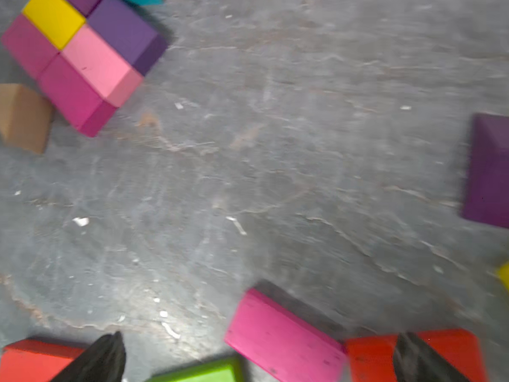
more distant: the magenta brick seen at [86, 111] or the magenta block seen at [269, 335] ... magenta brick
breadth of the magenta brick seen at [86, 111] (millimetres) ... 28
the magenta brick seen at [86, 111] overall length (millimetres) ... 64
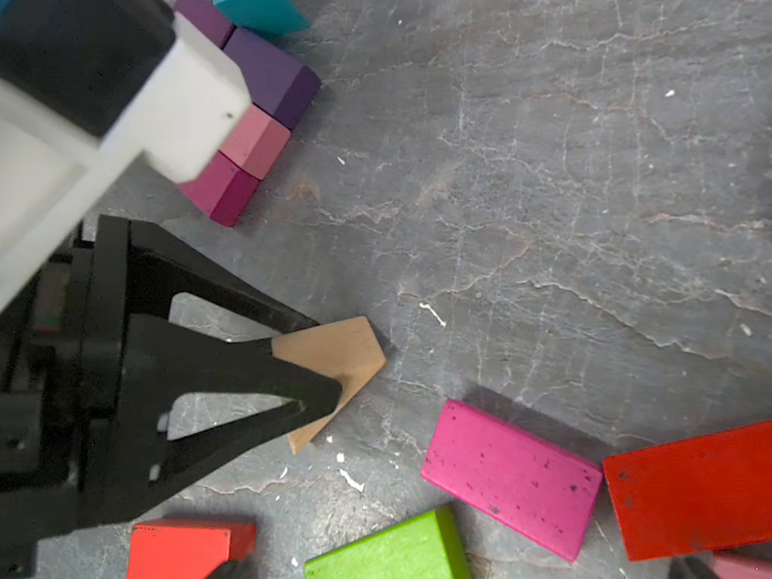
more distant: the magenta brick seen at [513, 475] or the tan triangle seen at [335, 348] ... tan triangle
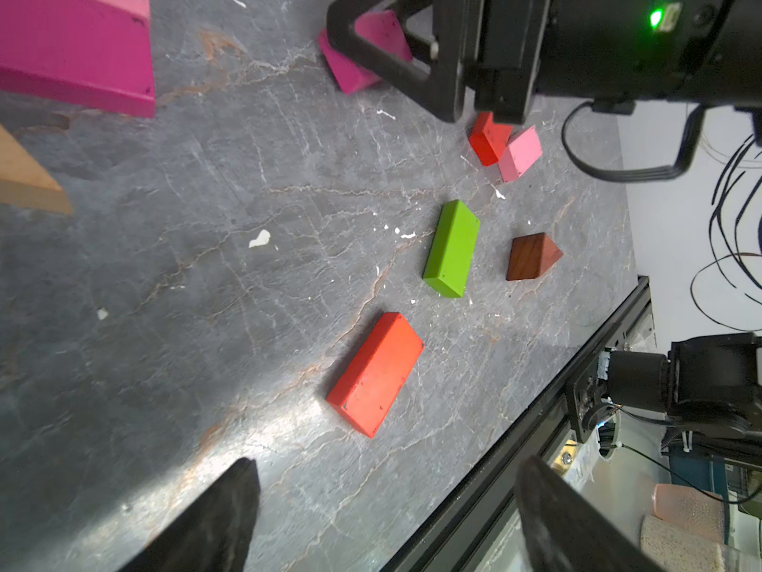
more distant: the green block seen at [447, 269] or the tan triangle seen at [5, 183] ... green block
